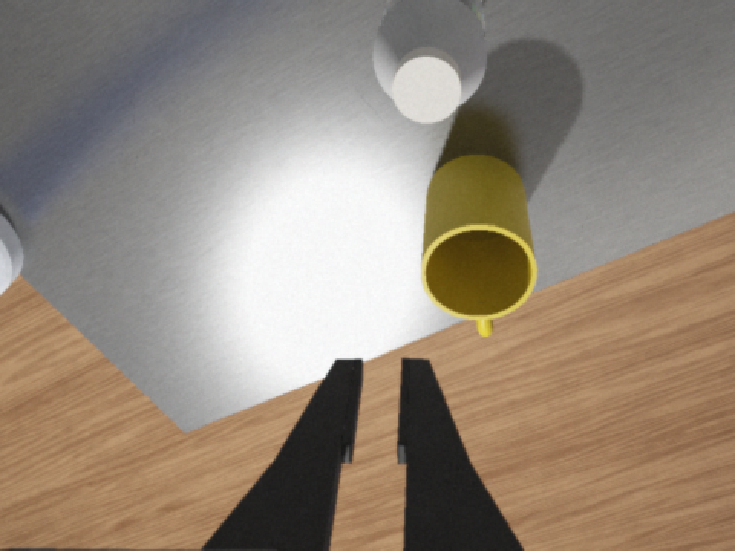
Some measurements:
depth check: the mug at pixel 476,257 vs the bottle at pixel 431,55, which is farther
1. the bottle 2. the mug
2.
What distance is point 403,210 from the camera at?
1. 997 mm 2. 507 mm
2.
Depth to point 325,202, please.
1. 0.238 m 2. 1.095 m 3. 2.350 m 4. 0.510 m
4.
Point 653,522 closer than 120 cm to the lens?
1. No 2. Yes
1.
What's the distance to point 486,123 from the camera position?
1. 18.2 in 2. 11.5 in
1.
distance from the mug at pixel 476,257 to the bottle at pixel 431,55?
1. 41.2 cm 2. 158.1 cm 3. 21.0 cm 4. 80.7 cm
3.
